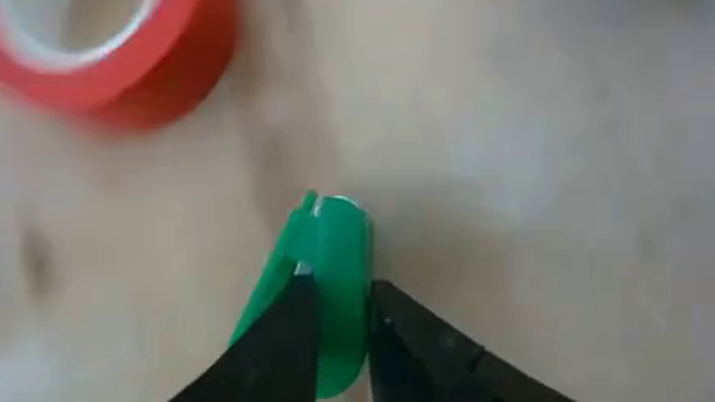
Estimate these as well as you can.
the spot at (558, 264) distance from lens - 121 millimeters
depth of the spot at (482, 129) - 126 millimeters
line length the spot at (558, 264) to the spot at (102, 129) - 115 millimeters
